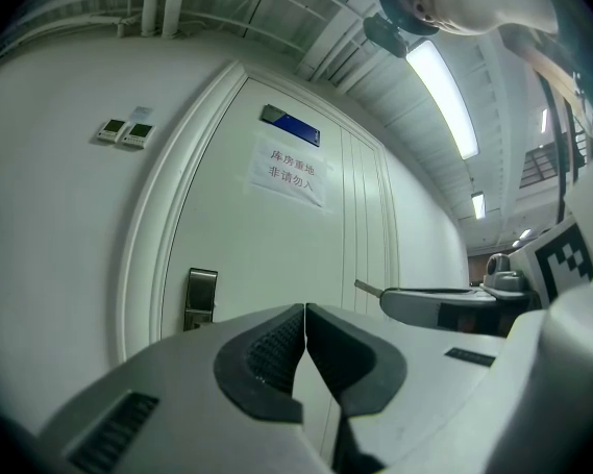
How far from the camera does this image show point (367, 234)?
70.8 centimetres

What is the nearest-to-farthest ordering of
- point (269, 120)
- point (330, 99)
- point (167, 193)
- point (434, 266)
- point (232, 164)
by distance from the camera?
point (167, 193)
point (232, 164)
point (269, 120)
point (330, 99)
point (434, 266)

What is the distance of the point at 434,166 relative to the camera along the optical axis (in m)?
1.551

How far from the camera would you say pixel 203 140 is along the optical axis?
0.412 meters

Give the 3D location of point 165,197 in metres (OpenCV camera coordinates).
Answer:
(-0.342, -0.099, 0.334)

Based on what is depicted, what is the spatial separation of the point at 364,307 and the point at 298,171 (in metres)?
0.630

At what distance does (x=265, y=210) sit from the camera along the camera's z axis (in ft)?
1.587

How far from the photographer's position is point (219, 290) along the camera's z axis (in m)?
0.383

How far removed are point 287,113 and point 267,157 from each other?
309 mm

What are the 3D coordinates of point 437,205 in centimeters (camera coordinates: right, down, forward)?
(186.1, -39.3, 163.3)

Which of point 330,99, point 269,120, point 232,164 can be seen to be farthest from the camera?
point 330,99

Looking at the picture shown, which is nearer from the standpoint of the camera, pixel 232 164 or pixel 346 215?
pixel 232 164

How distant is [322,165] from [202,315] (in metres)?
0.690

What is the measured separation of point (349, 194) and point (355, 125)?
1.846 feet

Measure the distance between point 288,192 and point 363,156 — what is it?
619 millimetres

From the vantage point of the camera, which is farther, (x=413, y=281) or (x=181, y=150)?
(x=413, y=281)

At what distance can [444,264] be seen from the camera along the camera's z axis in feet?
4.530

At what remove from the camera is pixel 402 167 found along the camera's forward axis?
3.913 ft

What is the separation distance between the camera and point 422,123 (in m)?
1.059

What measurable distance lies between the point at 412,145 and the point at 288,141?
1.669 m

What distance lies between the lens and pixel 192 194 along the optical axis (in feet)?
1.263

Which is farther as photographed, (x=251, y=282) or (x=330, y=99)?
(x=330, y=99)

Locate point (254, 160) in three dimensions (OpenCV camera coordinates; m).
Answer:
(-0.143, -0.258, 0.492)
